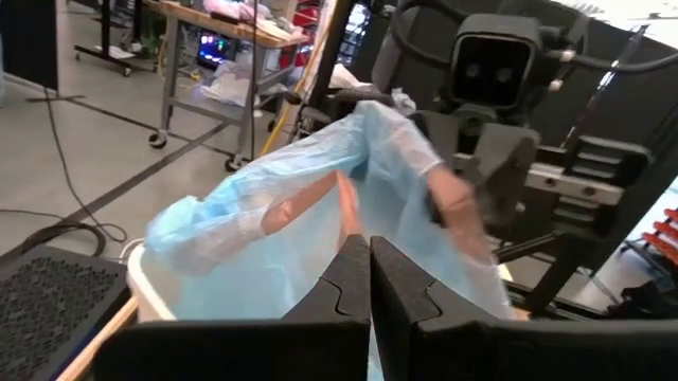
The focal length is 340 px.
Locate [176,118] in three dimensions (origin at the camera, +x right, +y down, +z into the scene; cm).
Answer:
(-156.1, -71.9, 322.3)

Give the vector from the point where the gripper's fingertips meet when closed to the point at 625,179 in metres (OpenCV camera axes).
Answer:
(0.148, -0.027, 0.079)

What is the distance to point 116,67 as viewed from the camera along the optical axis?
3.933m

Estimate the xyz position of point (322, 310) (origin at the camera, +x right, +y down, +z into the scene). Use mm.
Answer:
(-3, 21, 61)

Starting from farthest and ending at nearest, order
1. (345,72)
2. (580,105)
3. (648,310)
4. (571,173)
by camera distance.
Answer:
(580,105) → (345,72) → (648,310) → (571,173)

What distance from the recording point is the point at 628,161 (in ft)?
0.611

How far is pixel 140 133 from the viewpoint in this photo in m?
2.767

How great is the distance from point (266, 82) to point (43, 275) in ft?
7.233

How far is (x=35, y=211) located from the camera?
1711 millimetres

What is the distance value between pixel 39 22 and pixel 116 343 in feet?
12.522

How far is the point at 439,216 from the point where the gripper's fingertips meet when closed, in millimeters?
54

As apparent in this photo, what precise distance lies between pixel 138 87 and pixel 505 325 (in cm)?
432.7

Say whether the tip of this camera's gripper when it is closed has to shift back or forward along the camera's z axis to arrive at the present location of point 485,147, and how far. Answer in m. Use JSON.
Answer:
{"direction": "forward", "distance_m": 0.084}

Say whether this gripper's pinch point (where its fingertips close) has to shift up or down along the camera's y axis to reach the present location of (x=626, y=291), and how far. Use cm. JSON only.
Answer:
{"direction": "down", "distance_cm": 21.1}

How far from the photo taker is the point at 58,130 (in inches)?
95.93

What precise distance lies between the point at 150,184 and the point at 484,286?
244.1 cm

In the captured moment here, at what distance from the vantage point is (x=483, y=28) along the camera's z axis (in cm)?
20.7

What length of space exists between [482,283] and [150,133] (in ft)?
10.442

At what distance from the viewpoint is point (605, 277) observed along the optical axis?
2.686m

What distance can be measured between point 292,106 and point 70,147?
79.30 inches

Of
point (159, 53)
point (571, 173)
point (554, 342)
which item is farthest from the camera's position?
point (159, 53)

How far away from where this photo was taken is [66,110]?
8.911ft

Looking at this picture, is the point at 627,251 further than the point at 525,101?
Yes

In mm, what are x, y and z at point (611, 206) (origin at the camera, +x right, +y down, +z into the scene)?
(157, 7, 197)

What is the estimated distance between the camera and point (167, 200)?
2.119 meters

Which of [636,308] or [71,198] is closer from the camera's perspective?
[636,308]

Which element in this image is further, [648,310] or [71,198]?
[71,198]
